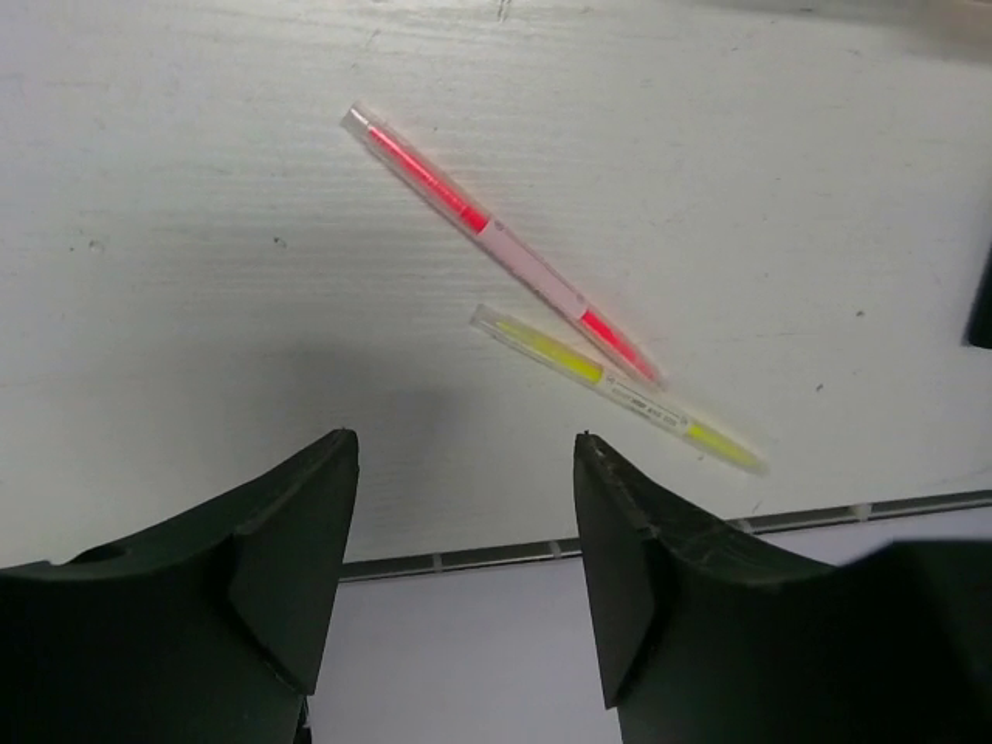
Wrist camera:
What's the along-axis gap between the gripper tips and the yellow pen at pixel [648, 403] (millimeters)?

68 millimeters

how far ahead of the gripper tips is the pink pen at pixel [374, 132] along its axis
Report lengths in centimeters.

9.3 centimeters

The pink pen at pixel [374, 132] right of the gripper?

Nope

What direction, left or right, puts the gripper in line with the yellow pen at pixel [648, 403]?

Right

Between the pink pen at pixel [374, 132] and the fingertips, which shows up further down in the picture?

The fingertips

